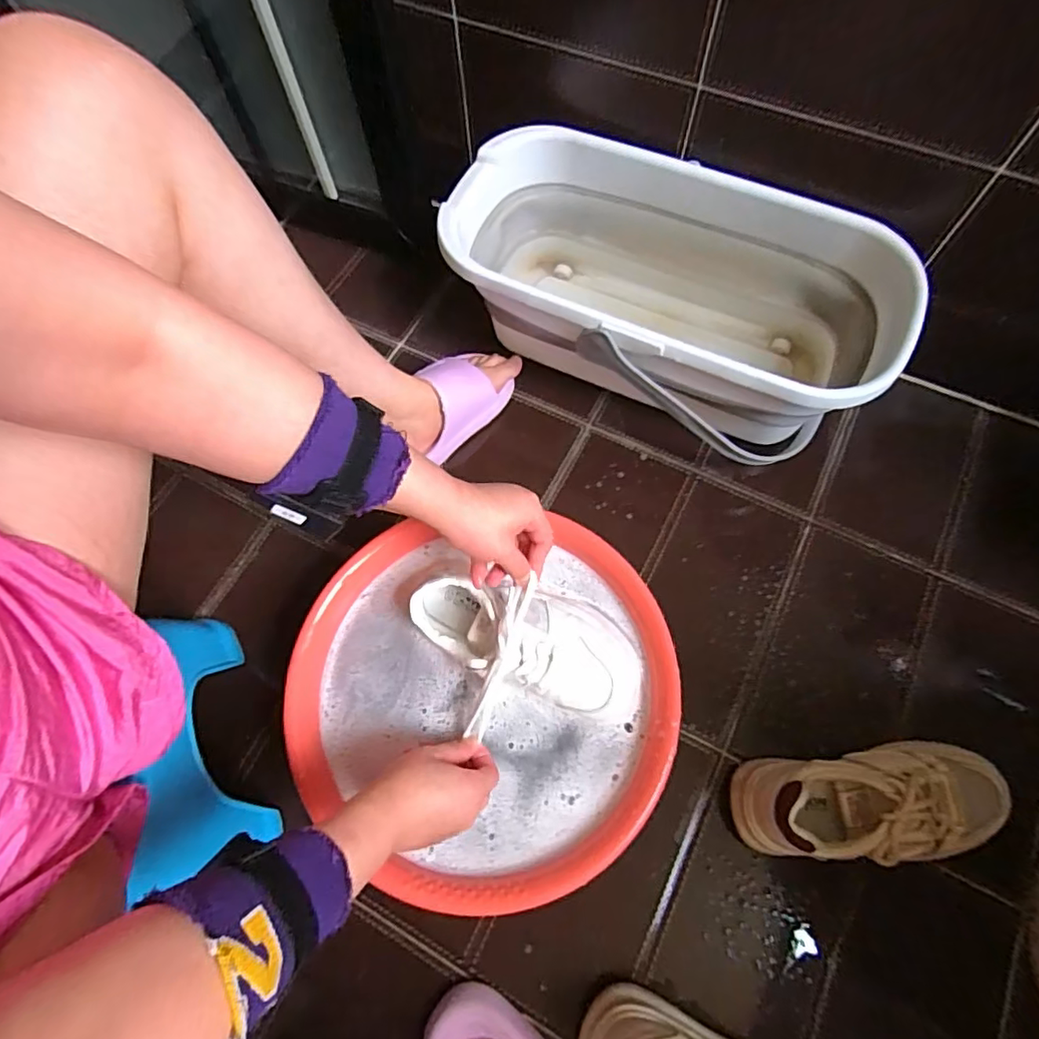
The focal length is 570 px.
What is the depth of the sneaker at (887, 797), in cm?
53.8
